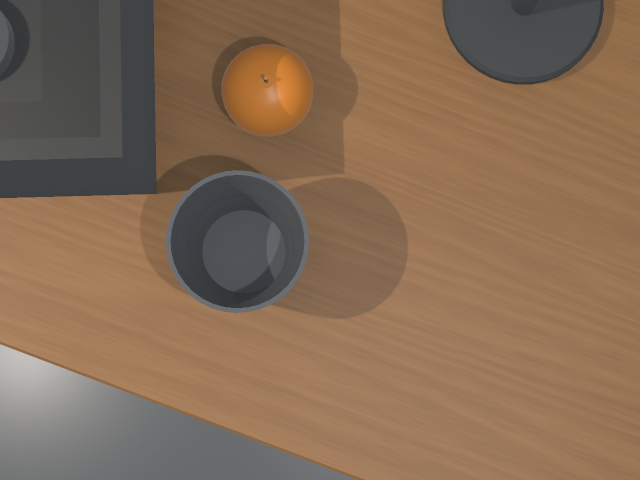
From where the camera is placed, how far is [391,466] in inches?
36.30

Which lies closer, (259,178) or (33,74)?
(259,178)

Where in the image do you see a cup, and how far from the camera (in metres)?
(237,241), 0.931 metres

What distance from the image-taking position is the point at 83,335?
929 millimetres

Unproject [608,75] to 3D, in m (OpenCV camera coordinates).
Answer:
(0.205, -0.117, 0.948)

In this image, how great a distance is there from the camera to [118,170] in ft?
2.691

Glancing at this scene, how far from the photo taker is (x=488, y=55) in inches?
36.78

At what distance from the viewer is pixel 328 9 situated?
3.120 ft

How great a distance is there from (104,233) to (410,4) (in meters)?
0.272

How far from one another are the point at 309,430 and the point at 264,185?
0.180m

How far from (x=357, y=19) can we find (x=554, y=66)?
0.143 metres

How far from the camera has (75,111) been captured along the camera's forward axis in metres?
0.940

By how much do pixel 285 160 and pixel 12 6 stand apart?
223 millimetres

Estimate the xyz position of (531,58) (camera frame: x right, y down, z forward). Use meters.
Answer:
(0.148, -0.127, 0.934)

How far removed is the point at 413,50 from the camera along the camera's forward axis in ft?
3.112

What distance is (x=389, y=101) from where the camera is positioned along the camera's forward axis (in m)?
0.945
